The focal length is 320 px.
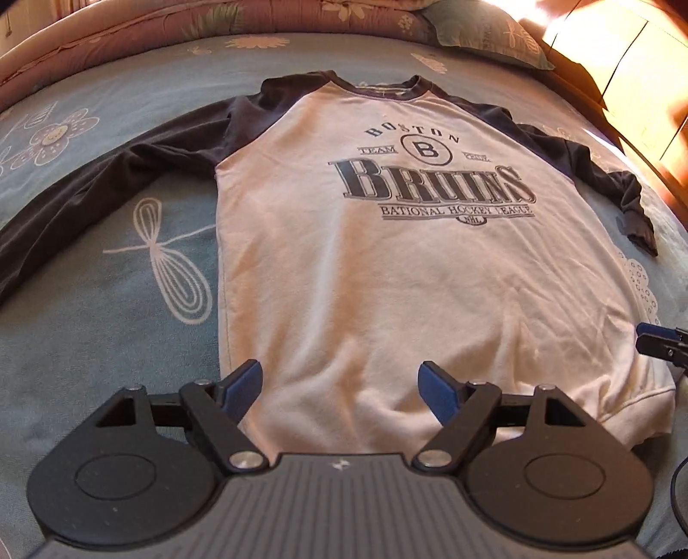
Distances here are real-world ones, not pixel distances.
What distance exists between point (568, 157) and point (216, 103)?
501 millimetres

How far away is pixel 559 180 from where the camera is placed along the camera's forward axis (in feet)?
1.117

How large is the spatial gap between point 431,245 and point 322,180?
11.0 cm

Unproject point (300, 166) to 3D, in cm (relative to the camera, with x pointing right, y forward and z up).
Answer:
(-3.7, 28.1, 11.5)

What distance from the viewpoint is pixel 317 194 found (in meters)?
0.259

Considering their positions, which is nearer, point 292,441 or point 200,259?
point 292,441

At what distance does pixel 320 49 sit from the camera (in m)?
0.540

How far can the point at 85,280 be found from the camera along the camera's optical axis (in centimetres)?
18.9

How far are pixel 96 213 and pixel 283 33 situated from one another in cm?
71.4

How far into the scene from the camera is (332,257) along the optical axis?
0.718 feet

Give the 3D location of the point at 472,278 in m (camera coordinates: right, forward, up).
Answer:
(0.100, 0.228, 0.009)

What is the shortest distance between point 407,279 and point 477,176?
7.05 inches

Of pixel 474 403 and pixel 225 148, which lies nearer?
pixel 474 403

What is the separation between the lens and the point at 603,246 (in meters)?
0.283

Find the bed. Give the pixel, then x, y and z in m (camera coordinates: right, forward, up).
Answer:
[86, 344], at (-0.173, 0.165, -0.037)

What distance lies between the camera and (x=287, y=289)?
0.204 metres

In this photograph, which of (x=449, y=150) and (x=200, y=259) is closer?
(x=200, y=259)

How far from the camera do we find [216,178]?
0.815 ft
